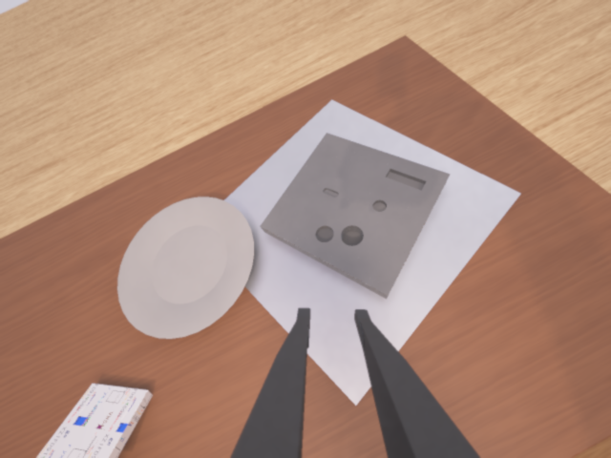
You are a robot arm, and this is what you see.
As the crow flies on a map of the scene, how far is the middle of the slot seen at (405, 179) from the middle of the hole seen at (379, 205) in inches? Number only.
2.1
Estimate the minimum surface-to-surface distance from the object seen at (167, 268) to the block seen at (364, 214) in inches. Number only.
0.6
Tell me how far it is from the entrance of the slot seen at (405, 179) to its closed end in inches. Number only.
0.3
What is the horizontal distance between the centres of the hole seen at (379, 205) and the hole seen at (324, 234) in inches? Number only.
3.2
